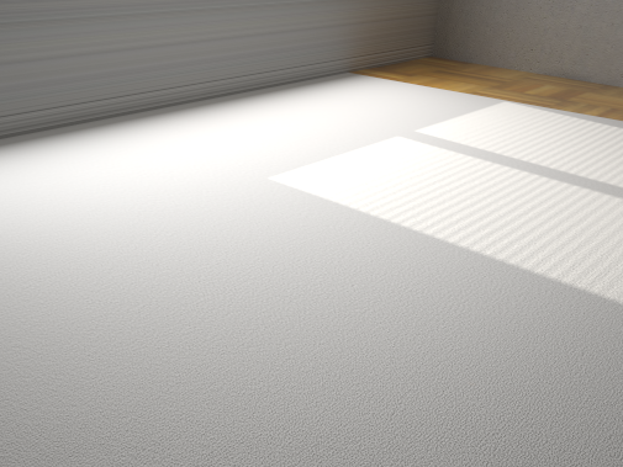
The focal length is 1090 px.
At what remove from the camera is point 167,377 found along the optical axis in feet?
8.08

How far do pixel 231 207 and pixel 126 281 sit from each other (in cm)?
87

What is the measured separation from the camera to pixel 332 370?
8.53 ft

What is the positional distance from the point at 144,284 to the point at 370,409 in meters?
0.87

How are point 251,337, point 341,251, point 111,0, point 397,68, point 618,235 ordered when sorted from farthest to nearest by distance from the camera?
point 397,68, point 111,0, point 618,235, point 341,251, point 251,337

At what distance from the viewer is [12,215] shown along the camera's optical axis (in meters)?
3.48

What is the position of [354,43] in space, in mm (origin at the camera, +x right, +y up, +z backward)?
(281, 1239, -7090)

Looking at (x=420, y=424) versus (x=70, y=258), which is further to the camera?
(x=70, y=258)

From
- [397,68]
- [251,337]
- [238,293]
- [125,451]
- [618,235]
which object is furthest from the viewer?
[397,68]

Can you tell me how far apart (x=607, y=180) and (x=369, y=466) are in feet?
9.74

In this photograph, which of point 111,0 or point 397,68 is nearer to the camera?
point 111,0

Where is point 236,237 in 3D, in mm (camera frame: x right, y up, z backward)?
(-243, -12, -3504)

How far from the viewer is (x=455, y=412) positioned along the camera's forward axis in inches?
96.9

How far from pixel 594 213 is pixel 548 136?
4.88 feet

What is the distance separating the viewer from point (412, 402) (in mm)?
2482

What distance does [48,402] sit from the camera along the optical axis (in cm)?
228

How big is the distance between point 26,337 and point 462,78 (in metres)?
5.21

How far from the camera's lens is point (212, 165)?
4368 mm

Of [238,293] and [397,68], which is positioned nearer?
[238,293]

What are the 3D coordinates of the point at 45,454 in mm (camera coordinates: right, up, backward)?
(-511, -423, -2083)

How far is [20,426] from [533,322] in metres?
1.49

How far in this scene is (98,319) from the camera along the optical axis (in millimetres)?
2734

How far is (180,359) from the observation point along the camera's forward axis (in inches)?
101
